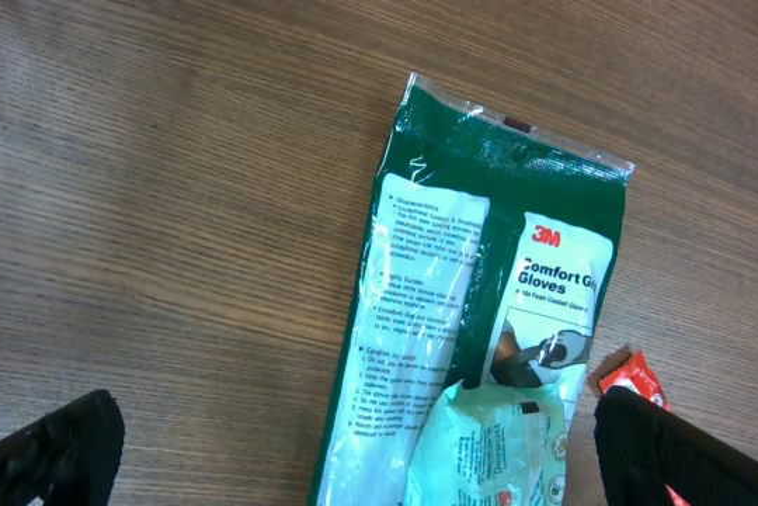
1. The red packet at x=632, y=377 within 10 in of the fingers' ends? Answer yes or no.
yes
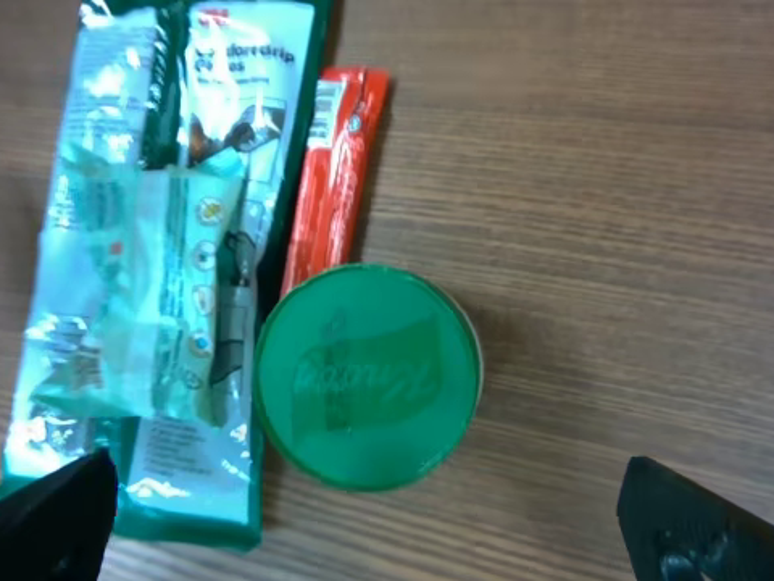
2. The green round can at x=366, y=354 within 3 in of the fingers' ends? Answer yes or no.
yes
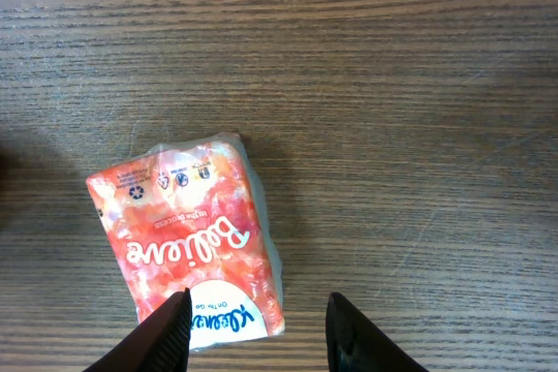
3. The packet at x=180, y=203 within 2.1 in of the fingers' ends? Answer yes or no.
yes
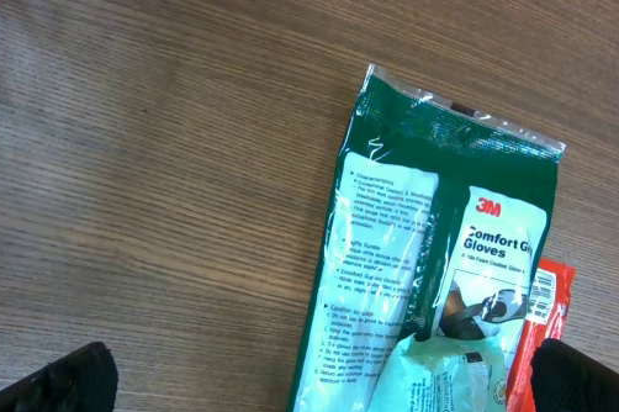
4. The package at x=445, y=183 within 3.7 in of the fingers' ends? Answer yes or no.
no
